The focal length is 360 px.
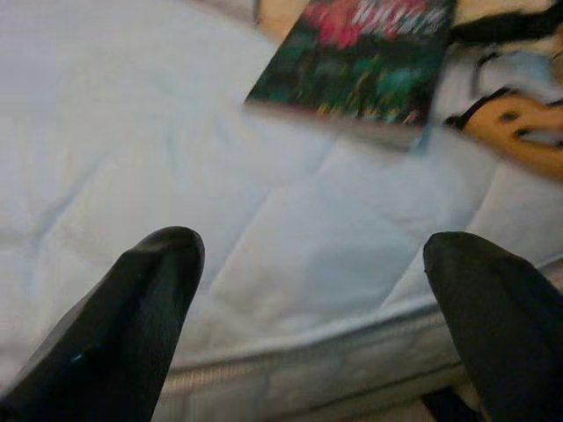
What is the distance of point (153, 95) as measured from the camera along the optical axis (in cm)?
29.5

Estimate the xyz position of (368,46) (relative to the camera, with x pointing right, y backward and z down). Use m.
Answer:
(0.069, -0.294, -0.137)

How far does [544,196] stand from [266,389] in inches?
9.87

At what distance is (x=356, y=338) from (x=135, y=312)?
219 mm

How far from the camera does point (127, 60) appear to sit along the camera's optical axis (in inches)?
12.95

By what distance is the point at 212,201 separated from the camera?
239 mm

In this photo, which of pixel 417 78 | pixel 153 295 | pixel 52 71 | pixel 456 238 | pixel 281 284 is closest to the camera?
pixel 153 295

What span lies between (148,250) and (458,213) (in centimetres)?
23.0

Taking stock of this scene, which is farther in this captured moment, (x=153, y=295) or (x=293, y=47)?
(x=293, y=47)

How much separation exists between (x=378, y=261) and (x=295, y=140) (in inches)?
4.11

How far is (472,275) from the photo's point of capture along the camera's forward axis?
0.080 metres

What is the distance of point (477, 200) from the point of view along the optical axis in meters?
0.253

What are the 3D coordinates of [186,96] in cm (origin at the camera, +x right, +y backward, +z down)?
(-8.2, -29.2, -9.4)

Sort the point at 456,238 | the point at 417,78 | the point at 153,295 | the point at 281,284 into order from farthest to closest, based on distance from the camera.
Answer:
the point at 417,78 > the point at 281,284 > the point at 456,238 > the point at 153,295

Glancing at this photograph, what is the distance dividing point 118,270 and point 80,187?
0.673 ft

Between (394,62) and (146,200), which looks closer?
(146,200)

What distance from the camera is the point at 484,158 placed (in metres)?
0.260

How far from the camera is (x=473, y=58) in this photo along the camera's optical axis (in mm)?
283

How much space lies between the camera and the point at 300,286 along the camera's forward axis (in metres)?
0.228

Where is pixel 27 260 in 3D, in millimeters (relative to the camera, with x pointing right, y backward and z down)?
(-162, -221, 31)

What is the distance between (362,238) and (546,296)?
17.4 cm

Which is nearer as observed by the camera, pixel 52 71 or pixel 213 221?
pixel 213 221

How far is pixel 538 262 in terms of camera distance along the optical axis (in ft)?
0.855
